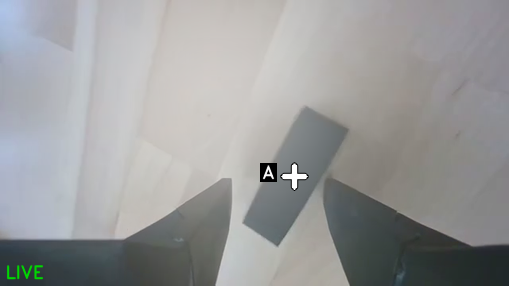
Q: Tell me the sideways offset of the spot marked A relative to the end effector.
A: right: 5 mm
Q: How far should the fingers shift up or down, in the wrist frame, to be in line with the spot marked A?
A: up: 8 mm
